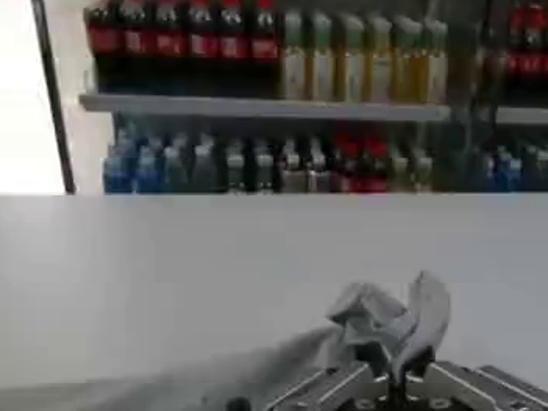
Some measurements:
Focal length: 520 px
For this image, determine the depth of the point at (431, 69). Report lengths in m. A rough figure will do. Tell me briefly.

Somewhere near 1.3 meters.

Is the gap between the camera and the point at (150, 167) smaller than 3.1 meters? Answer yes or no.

Yes

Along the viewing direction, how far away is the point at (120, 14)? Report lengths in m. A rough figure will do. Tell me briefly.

Around 1.2 meters.

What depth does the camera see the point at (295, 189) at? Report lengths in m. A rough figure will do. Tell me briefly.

Depth: 1.4 meters.

